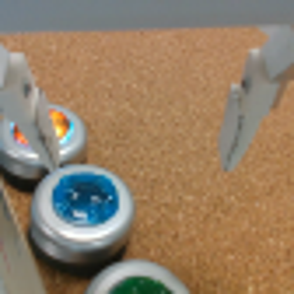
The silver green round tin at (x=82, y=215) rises 1.8 inches from the tabletop.
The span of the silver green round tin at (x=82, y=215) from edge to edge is 2.3 inches.
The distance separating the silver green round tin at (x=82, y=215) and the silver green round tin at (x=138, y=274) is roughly 1.9 inches.
